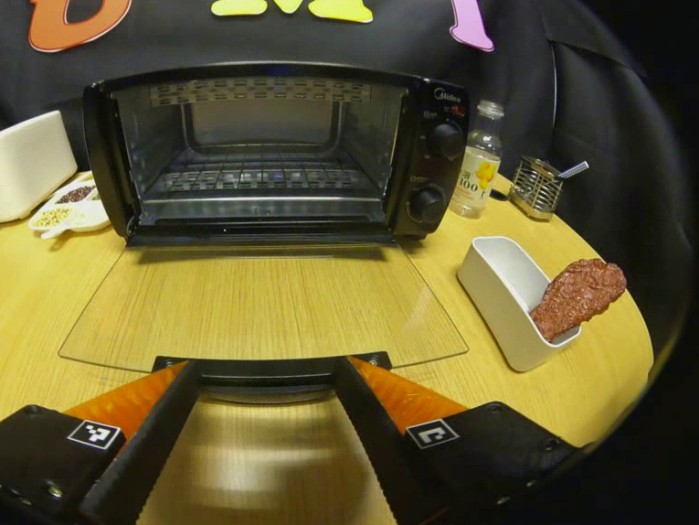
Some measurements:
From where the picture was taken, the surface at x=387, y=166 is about 0.250 metres away.
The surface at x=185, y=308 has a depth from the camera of 0.201 metres.
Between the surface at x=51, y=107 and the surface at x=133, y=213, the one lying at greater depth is the surface at x=51, y=107.
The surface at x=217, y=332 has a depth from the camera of 0.192 metres.
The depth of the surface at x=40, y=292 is 0.159 metres.
